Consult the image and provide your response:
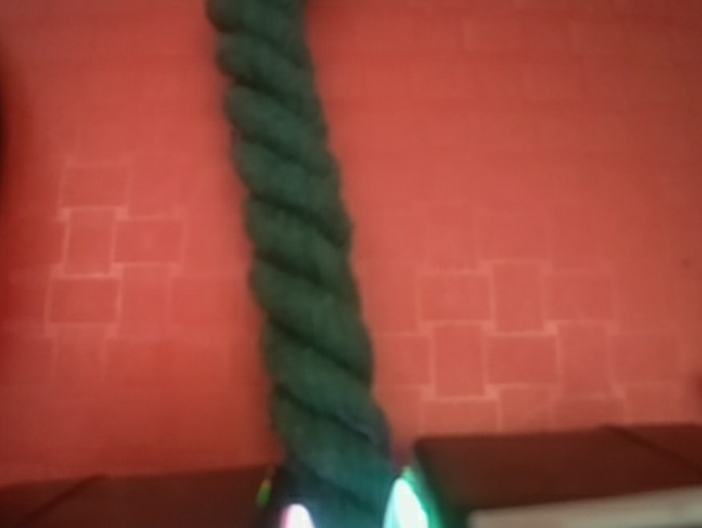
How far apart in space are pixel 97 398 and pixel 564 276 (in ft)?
0.207

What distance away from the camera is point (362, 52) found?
0.080 metres

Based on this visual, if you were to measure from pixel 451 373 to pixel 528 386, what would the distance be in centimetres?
1.0

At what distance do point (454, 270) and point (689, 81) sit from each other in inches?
1.93

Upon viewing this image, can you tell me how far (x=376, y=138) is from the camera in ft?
0.250

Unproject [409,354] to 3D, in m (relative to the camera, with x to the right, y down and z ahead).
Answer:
(0.007, 0.012, 0.068)

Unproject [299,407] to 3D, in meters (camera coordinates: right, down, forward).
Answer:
(-0.006, 0.017, 0.061)

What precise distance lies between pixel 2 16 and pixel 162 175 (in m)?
0.039

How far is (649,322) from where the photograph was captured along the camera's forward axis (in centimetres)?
7.0

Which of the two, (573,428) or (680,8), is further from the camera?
(680,8)

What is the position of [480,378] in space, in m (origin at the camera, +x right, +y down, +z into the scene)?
(0.017, 0.015, 0.067)

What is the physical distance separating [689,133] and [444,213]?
0.040 metres

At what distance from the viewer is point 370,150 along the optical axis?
0.248 ft

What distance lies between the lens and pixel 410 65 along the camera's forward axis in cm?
8.0

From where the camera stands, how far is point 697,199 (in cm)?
7.5

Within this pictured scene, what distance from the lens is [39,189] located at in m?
0.073

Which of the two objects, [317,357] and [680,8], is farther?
[680,8]

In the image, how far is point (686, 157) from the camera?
3.04 inches

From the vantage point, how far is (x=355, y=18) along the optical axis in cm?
8.2
